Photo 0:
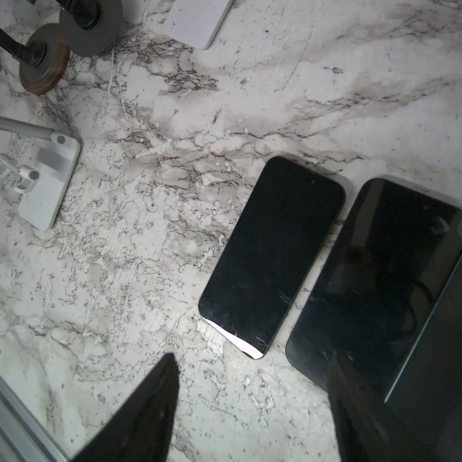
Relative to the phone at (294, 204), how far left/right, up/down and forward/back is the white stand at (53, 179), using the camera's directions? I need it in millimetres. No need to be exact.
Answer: left: 272mm, then up: 35mm, then forward: 103mm
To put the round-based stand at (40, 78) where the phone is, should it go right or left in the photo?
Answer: right
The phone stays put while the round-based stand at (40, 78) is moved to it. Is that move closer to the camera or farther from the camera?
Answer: closer
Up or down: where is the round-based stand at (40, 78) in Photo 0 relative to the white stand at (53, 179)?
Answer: up
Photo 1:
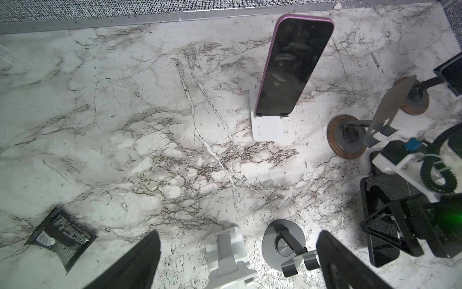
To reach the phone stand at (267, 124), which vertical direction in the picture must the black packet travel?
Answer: up
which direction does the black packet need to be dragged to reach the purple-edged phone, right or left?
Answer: right
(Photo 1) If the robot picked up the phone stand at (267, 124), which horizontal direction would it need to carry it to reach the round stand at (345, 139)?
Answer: right
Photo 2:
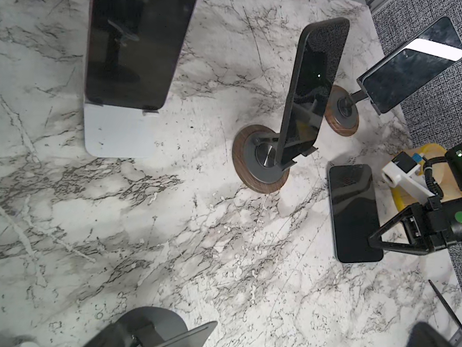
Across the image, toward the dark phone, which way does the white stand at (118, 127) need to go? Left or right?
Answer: right
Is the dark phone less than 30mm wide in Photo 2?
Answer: no
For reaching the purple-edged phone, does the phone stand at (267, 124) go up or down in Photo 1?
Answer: up
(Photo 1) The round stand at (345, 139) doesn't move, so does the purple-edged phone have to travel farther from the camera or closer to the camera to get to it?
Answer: farther
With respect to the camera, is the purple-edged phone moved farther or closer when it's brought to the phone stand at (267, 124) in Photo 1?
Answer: farther
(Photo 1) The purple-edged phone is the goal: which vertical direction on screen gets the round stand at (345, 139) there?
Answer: up
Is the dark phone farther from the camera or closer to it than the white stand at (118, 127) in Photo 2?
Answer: farther
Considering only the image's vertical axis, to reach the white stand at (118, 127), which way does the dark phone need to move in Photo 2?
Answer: down
